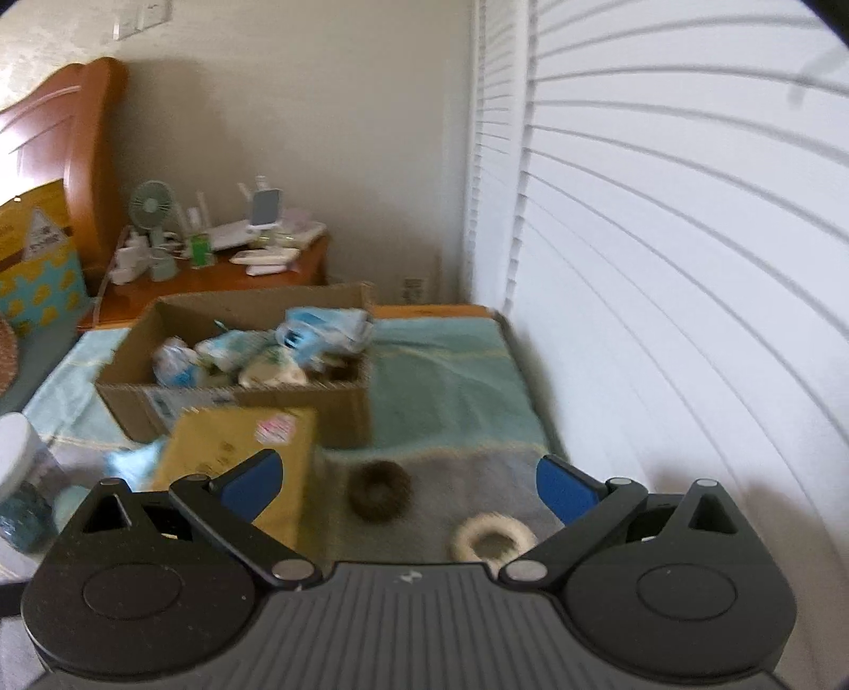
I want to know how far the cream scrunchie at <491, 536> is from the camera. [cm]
Close to 21.8 centimetres.
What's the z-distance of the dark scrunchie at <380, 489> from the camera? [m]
I'd estimate 0.246 metres.
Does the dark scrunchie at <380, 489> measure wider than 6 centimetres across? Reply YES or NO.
NO
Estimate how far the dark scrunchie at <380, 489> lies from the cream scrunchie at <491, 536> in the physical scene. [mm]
roughly 77 millimetres
